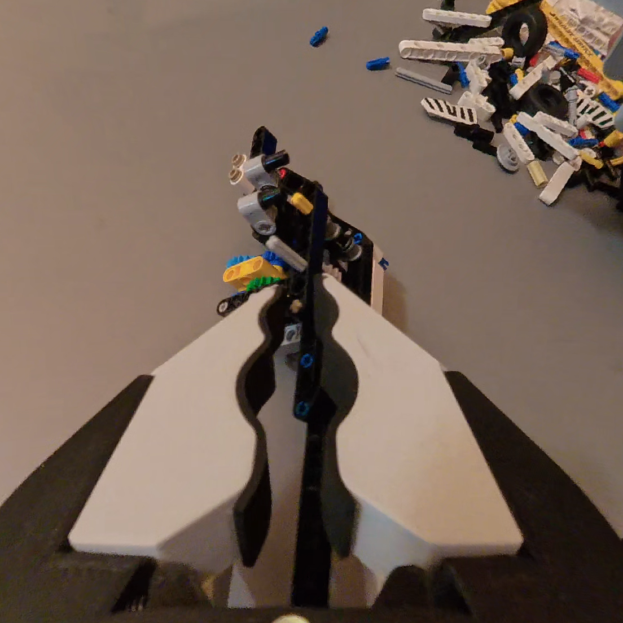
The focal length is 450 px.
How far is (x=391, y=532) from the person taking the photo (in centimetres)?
6.5

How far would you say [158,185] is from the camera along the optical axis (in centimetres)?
22.8

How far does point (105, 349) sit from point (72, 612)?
0.147 meters

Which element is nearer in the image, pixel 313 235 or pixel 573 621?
pixel 573 621

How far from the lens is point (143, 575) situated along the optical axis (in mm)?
59

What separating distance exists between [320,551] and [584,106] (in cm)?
34.3

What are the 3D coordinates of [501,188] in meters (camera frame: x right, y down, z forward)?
(0.117, -0.075, 0.290)

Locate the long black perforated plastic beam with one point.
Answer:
[308, 380]

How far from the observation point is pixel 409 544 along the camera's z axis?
0.064 m

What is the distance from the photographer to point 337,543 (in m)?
0.076

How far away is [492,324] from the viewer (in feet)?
0.802

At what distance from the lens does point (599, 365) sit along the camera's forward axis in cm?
25.1

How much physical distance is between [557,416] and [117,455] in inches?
8.77

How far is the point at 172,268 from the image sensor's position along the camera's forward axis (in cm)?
21.1

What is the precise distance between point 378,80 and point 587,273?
0.579ft

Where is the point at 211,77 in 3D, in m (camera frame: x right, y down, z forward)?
(-0.058, -0.134, 0.268)
